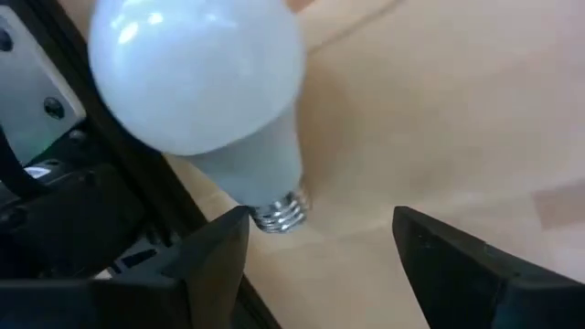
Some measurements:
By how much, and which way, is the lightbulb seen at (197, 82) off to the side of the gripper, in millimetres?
Approximately 30 millimetres to the left.

